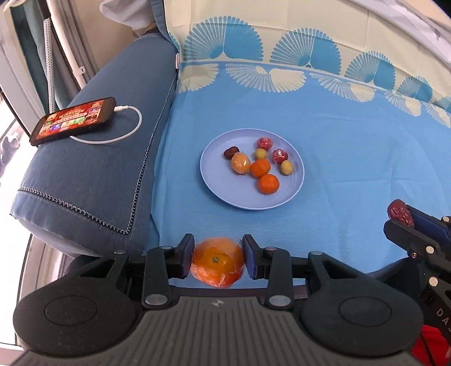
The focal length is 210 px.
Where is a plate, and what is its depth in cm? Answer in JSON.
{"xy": [237, 189], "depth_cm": 38.0}
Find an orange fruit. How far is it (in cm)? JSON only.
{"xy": [268, 183], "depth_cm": 36.1}
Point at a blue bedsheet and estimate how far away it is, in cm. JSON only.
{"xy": [370, 154], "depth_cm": 42.4}
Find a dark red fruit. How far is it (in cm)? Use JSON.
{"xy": [398, 211], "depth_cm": 12.1}
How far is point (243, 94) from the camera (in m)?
0.565
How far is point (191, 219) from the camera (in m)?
0.350
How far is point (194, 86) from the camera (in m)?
0.604
